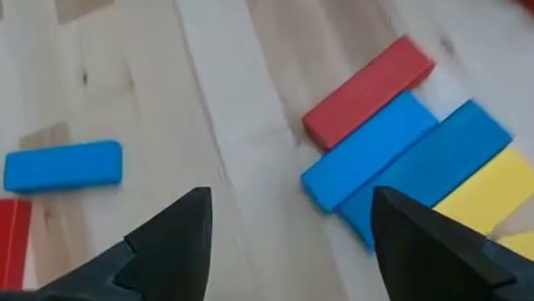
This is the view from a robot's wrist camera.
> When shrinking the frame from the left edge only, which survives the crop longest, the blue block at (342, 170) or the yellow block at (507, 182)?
the yellow block
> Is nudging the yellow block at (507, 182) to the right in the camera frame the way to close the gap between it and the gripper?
no
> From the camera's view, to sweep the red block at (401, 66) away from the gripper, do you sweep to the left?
no
